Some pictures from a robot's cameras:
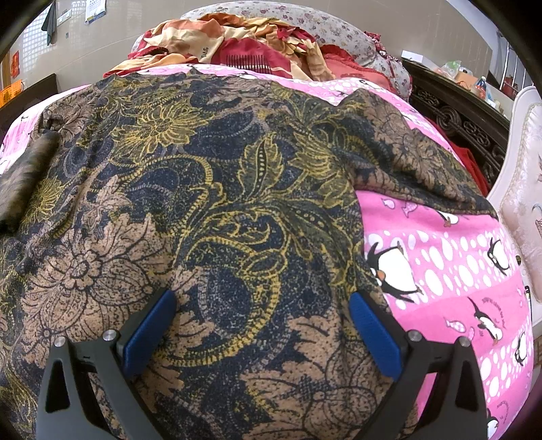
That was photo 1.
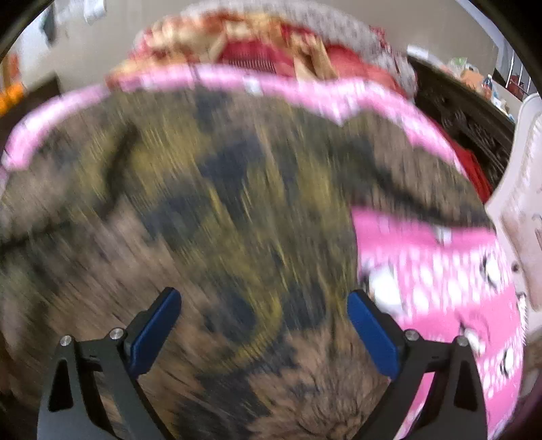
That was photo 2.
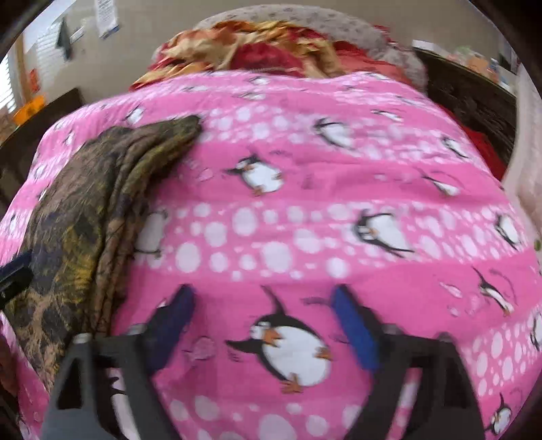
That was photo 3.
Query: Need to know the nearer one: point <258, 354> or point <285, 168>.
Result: point <258, 354>
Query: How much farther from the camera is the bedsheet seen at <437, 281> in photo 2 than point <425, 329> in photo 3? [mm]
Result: 62
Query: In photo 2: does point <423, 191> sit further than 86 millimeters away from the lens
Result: yes
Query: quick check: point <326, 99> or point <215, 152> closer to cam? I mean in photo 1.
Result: point <215, 152>
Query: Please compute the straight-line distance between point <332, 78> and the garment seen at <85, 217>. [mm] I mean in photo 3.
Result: 523
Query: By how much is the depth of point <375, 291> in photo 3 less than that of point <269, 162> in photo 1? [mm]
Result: 40
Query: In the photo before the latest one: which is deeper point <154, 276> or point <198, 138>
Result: point <198, 138>
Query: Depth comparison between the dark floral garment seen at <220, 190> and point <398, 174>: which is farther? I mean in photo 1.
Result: point <398, 174>
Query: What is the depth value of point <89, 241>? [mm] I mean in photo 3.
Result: 101
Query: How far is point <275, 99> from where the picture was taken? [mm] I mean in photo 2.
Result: 219
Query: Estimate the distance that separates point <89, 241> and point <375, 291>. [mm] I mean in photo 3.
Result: 185
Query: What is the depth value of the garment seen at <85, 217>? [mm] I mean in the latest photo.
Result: 111
